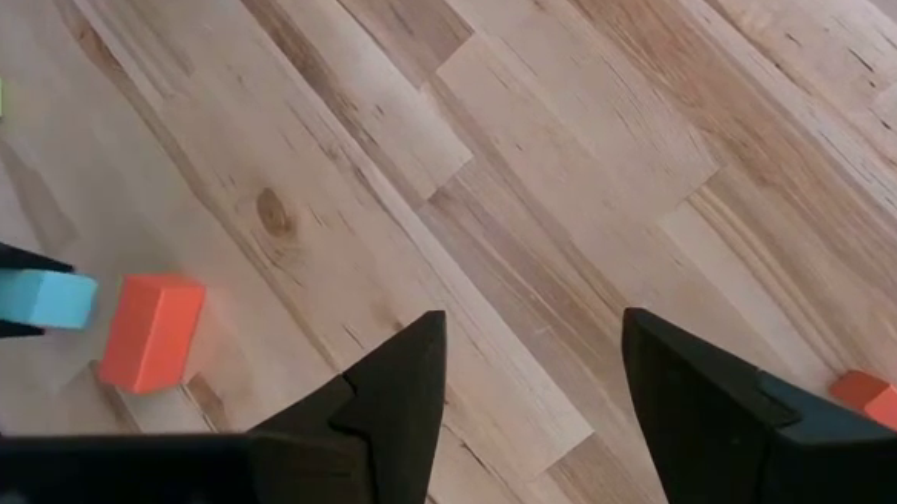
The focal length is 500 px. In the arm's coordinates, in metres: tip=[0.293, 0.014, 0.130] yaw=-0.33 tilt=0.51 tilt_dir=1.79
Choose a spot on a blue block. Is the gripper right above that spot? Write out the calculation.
Blue block: at (45, 298)
Spot straight below the gripper: (596, 300)
Gap right in the image ≈ -0.295 m
Gap up in the image ≈ -0.002 m
Image right, in the arm's axes = (cos(yaw), sin(yaw)) = (cos(-0.33), sin(-0.33)) = (0.946, -0.324)
Image up, in the arm's axes = (-sin(yaw), cos(yaw)) = (0.324, 0.946)
Move = gap right × image right + gap up × image up = -0.295 × (0.946, -0.324) + (-0.002) × (0.324, 0.946) = (-0.280, 0.094) m
Target = tip + move = (0.293, 0.014) + (-0.280, 0.094) = (0.013, 0.108) m
Distance to move = √((-0.280)² + 0.094²) = 0.295 m
Lined up (within 0.02 m)? 0.295 ≥ 0.02, so no
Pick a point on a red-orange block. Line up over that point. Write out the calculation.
Red-orange block: at (162, 301)
Spot straight below the gripper: (596, 300)
Gap right in the image ≈ -0.231 m
Gap up in the image ≈ -0.003 m
Image right, in the arm's axes = (cos(yaw), sin(yaw)) = (cos(-0.33), sin(-0.33)) = (0.946, -0.324)
Image up, in the arm's axes = (-sin(yaw), cos(yaw)) = (0.324, 0.946)
Move = gap right × image right + gap up × image up = -0.231 × (0.946, -0.324) + (-0.003) × (0.324, 0.946) = (-0.219, 0.072) m
Target = tip + move = (0.293, 0.014) + (-0.219, 0.072) = (0.074, 0.086) m
Distance to move = √((-0.219)² + 0.072²) = 0.231 m
Already lined up (within 0.02 m)? 0.231 ≥ 0.02, so no
